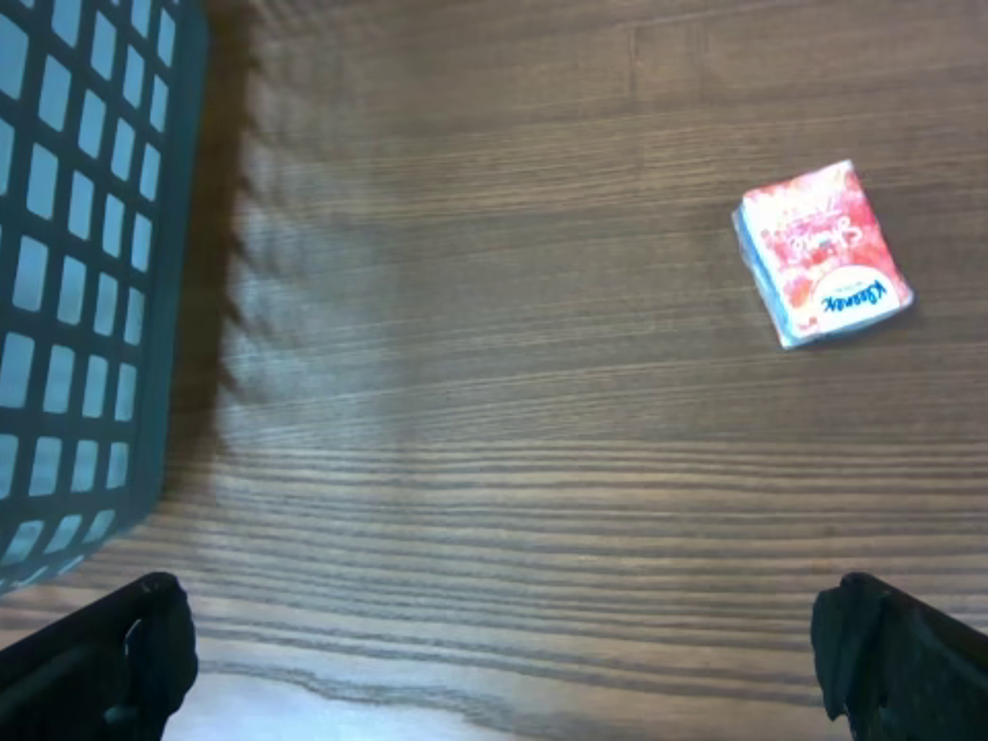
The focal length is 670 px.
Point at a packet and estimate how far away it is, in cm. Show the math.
Pixel: (816, 256)
Opposite edges: (787, 182), (852, 330)
Span in pixels = √((852 - 787)² + (330 - 182)²) = 162 px
Physical span ≈ 7.4 cm
Depth = focal length × physical span / span in pixels = 670 × 7.4 / 162 = 30.6 cm
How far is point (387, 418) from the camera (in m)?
0.344
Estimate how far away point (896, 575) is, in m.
0.301
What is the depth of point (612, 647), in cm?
31.4
